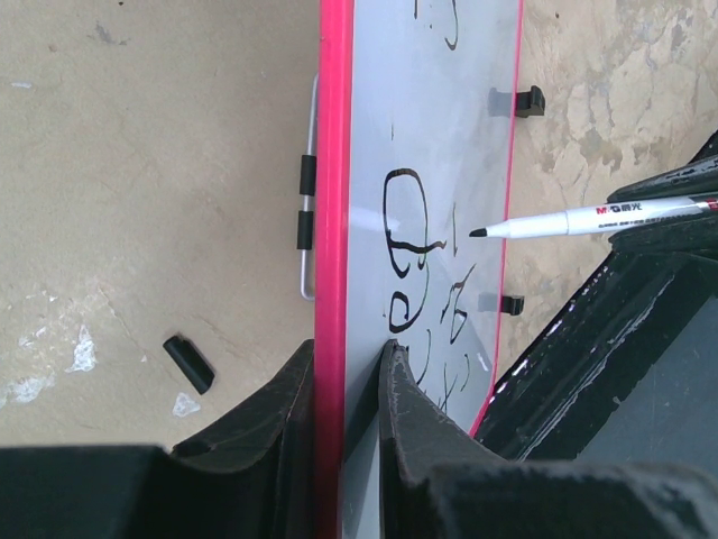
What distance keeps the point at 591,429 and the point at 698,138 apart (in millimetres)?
283

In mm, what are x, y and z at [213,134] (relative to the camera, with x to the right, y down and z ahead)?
(-91, -85, 306)

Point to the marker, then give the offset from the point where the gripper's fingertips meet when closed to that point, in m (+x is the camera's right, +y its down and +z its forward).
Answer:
(589, 218), offset (0.087, -0.044, 0.025)

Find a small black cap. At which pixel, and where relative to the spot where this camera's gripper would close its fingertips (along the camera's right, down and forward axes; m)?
(187, 364), offset (-0.108, 0.036, 0.166)

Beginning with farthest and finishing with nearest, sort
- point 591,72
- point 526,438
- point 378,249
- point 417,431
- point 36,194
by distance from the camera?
point 526,438, point 591,72, point 36,194, point 378,249, point 417,431

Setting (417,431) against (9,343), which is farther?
(9,343)

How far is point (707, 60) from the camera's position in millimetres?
416

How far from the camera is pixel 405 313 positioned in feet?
0.522

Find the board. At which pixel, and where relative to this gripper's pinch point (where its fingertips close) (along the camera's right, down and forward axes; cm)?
(432, 112), offset (2.9, -8.1, 2.3)

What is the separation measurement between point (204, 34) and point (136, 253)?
5.52 inches

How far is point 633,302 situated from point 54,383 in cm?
45.4

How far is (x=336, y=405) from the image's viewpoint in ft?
0.363

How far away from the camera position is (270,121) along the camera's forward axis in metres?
0.314

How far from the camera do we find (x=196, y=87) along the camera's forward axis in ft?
0.982

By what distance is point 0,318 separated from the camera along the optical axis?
0.287 meters

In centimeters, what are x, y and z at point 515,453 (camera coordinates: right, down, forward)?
(13.5, 15.8, 40.8)

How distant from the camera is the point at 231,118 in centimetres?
30.7

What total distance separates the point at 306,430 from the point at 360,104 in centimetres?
7.3

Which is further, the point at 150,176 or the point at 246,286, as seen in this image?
the point at 246,286

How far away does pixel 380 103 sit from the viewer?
0.414ft
